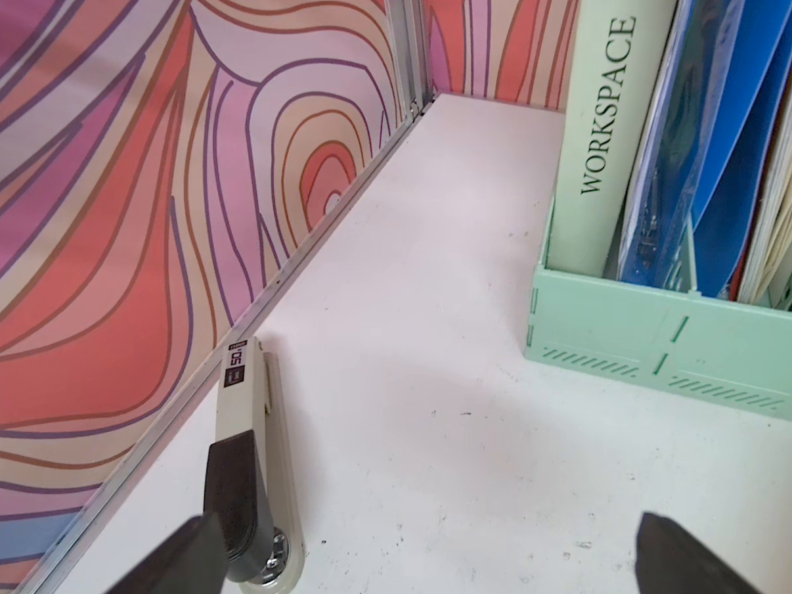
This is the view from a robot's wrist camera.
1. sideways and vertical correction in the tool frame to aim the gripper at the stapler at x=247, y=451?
3.9 inches to the left; 3.7 inches down
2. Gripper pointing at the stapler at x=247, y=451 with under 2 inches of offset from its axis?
Nope
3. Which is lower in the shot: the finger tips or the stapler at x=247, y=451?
The finger tips
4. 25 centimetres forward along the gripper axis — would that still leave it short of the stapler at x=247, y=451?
Nope
